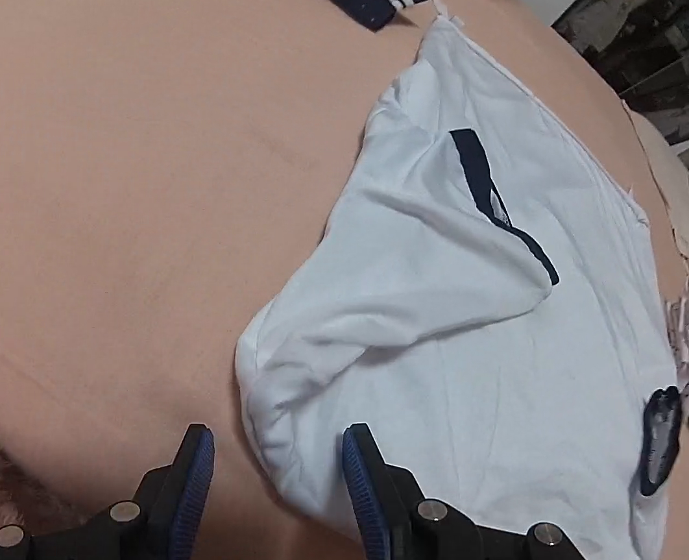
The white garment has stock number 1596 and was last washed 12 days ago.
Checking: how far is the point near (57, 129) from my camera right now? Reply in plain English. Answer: The camera is 0.146 m from the point near (57, 129).
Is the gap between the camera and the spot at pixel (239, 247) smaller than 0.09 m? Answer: no
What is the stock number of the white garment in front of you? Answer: Stock number 1596
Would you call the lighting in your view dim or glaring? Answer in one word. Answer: Dim
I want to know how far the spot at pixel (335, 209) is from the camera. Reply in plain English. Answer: That's 0.176 m.
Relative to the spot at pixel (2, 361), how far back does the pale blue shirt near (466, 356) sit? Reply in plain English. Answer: I'd say 0.079 m.
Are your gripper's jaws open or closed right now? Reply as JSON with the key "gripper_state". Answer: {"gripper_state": "open"}
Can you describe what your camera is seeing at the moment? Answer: A white garment with dark navy trim lies loosely spread on a peach-coloured surface, with my two black gripper fingers at the bottom of the view.
